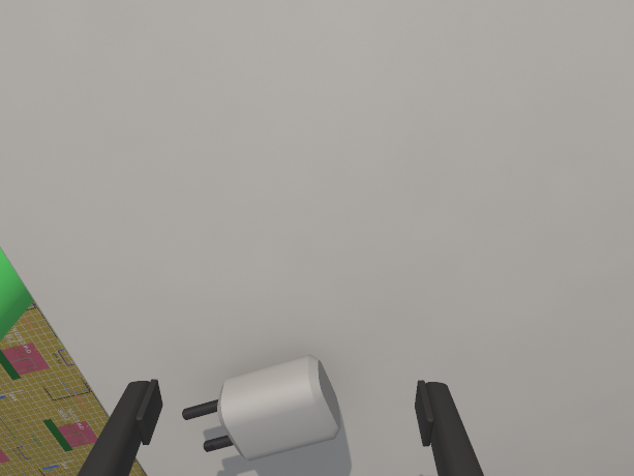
- Checking: how far is the spot at <241, 353> from the charger located at <274, 409> in millimetres?
= 27
- How much farther away does the spot at <19, 375> sit than the charger located at <274, 409> in millimetres?
= 976
- Find the distance between the spot at <241, 353> and the camera. Report lengths in millimetres.
= 196
